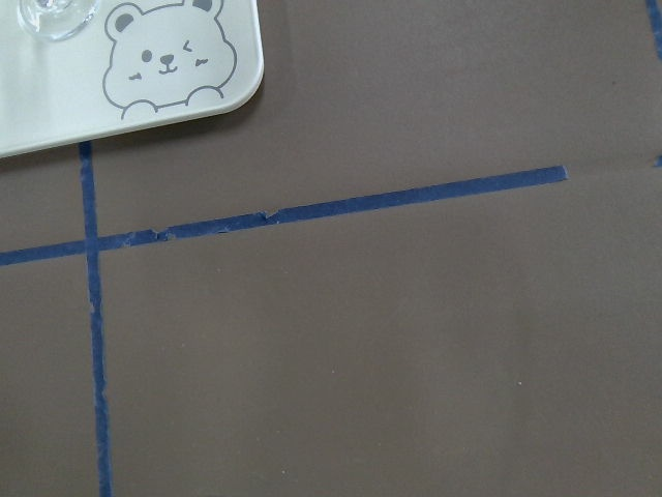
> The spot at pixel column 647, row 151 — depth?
29.4 cm or so.
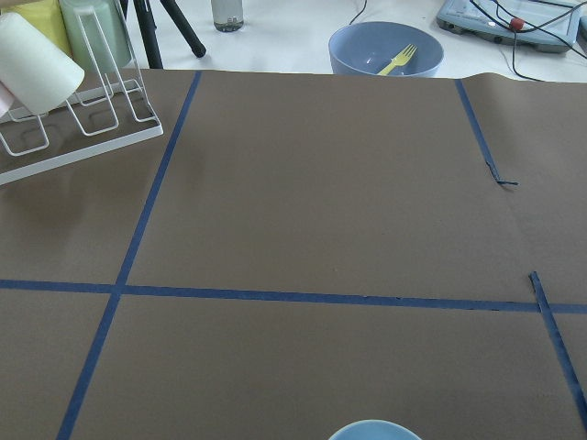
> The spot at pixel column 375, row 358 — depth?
32.6 cm or so.
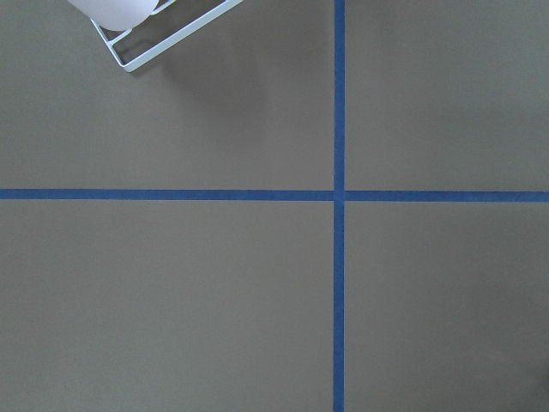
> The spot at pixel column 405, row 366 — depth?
36.8 cm or so.
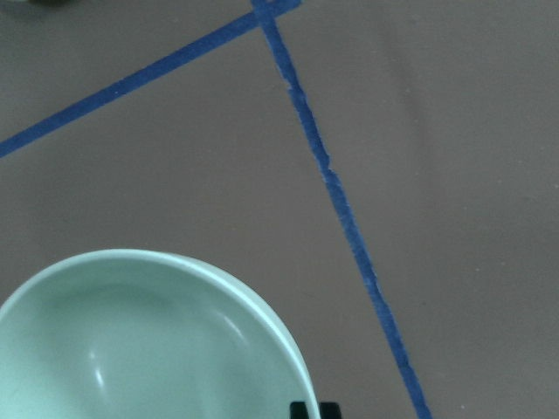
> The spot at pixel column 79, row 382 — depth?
19.3 cm or so.
